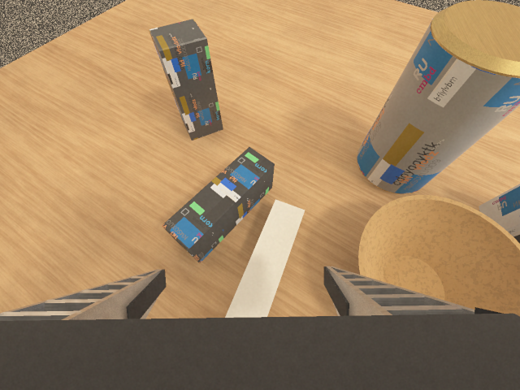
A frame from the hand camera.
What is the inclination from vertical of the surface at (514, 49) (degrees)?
90
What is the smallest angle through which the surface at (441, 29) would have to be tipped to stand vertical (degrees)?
45
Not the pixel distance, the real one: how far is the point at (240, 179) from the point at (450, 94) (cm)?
13.3
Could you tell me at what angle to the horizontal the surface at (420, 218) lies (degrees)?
55
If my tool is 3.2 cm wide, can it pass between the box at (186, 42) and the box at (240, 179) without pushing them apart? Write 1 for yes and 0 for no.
1
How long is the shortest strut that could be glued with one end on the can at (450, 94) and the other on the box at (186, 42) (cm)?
13.6
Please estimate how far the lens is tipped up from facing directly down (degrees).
28
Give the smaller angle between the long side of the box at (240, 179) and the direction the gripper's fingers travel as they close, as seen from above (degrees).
49
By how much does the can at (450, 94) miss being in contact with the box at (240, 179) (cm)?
8.3
